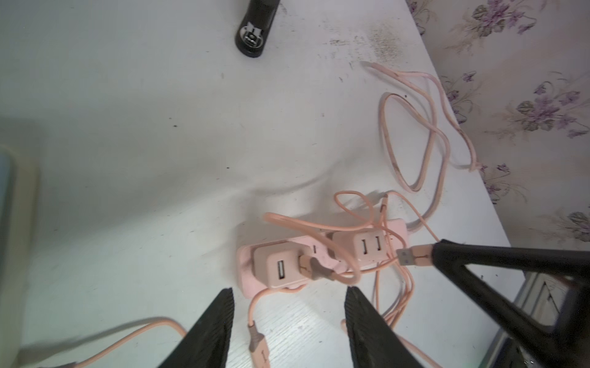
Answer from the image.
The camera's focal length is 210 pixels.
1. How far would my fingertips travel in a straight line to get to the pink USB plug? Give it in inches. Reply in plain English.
Distance is 4.6 inches.
